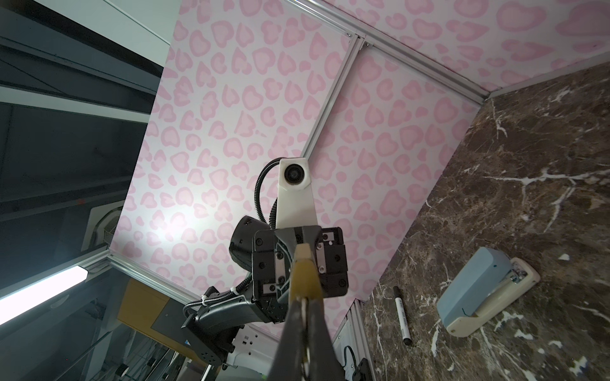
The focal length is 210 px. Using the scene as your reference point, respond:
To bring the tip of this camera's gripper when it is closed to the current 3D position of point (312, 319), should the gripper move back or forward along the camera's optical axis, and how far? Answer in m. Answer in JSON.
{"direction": "back", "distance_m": 0.017}

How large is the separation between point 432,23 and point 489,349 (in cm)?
61.4

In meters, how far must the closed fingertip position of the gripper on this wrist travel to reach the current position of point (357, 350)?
0.669

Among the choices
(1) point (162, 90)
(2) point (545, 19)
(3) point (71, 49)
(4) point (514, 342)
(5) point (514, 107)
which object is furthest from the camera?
(3) point (71, 49)

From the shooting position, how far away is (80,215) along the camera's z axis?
7.111ft

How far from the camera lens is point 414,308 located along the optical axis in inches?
19.44

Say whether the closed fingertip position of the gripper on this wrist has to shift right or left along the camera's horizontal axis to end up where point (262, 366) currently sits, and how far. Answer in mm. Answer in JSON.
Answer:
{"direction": "left", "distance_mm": 85}

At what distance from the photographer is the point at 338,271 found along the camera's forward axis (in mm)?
231

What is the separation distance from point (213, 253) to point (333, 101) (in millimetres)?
666

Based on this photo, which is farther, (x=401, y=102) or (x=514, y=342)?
(x=401, y=102)

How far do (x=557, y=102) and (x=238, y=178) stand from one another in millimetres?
792

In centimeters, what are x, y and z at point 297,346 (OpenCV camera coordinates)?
(-0.2, 4.5, 6.7)

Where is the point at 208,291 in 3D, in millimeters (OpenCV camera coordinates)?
(-218, 215, 490)

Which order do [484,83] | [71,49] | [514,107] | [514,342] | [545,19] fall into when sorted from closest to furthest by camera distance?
[514,342] < [545,19] < [514,107] < [484,83] < [71,49]

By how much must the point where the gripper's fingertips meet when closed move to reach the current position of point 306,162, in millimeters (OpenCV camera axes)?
(5, -81, 149)

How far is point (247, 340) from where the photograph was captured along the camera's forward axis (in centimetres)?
46.7

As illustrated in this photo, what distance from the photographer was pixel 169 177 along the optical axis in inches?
30.75

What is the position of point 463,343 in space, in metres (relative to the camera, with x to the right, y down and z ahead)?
(0.267, 0.237, 0.355)

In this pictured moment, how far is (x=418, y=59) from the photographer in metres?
0.615

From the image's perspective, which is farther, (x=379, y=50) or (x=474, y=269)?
(x=379, y=50)

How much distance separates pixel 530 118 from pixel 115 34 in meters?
2.424

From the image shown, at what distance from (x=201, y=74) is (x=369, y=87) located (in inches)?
21.75

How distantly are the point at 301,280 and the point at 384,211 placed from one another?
69.8 cm

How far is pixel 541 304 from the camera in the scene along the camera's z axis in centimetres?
28.2

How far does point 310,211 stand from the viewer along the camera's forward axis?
0.245m

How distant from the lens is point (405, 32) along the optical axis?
1.853 feet

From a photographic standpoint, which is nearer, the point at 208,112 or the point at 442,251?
the point at 442,251
